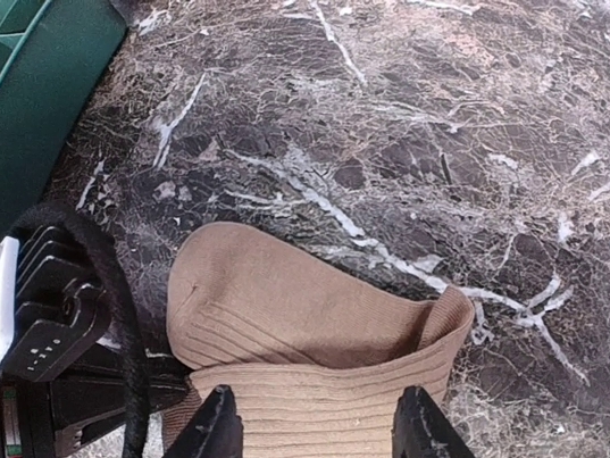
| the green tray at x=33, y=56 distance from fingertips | 0.270 m |
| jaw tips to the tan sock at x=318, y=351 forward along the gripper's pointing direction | 0.081 m |
